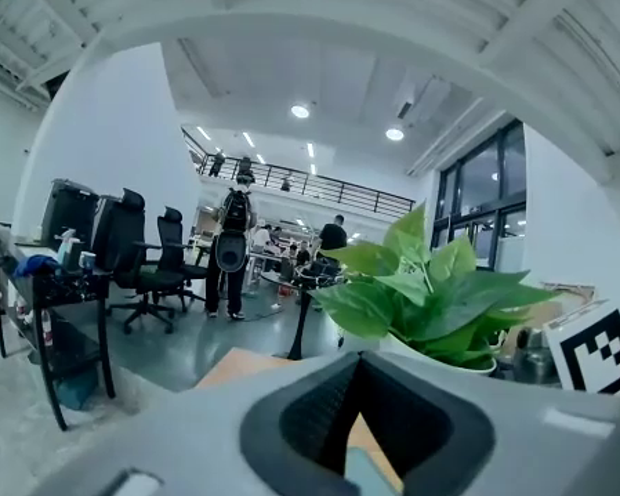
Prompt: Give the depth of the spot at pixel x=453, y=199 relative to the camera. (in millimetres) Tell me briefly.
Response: The spot at pixel x=453, y=199 lies at roughly 4635mm from the camera.

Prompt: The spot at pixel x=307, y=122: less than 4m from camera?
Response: Nope

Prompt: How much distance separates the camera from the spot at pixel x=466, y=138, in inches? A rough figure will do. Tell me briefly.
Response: The spot at pixel x=466, y=138 is at a depth of 152in.

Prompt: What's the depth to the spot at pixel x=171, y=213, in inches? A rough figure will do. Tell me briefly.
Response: The distance from the camera to the spot at pixel x=171, y=213 is 99in.

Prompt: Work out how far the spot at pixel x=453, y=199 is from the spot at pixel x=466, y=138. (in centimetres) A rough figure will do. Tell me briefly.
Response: The distance of the spot at pixel x=453, y=199 from the spot at pixel x=466, y=138 is about 164cm.

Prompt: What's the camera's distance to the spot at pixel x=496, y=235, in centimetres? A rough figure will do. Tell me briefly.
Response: In camera coordinates, the spot at pixel x=496, y=235 has a depth of 290cm.

